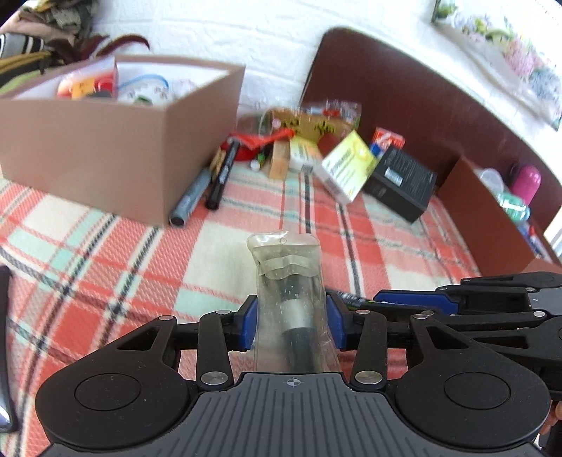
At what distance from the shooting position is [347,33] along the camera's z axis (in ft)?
1.126

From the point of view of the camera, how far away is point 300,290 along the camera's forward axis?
0.494 ft

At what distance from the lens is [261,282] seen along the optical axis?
161mm

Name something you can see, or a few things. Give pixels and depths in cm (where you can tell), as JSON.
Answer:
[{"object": "cardboard box", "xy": [105, 154], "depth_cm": 17.1}, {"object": "plaid bedspread", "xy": [105, 281], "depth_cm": 16.7}, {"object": "clear plastic sleeve", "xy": [286, 281]}]

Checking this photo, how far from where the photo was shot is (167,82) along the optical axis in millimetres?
319

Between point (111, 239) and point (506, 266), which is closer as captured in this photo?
point (111, 239)

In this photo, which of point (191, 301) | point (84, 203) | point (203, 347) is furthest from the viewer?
point (84, 203)

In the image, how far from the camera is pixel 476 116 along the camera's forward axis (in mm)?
405

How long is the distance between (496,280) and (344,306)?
12.8cm

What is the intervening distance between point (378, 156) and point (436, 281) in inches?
10.66

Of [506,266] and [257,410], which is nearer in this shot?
[257,410]

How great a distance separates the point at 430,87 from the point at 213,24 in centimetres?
42.3

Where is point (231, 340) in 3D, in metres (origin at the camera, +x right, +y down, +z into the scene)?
(-0.024, 0.040, 0.096)

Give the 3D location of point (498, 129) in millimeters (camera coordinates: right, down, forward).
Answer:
(463, -244, 412)

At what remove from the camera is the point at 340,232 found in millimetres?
311

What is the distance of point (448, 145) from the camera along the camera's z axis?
0.454 m

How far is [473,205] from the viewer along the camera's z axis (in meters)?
0.400

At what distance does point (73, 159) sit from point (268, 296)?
0.219 metres
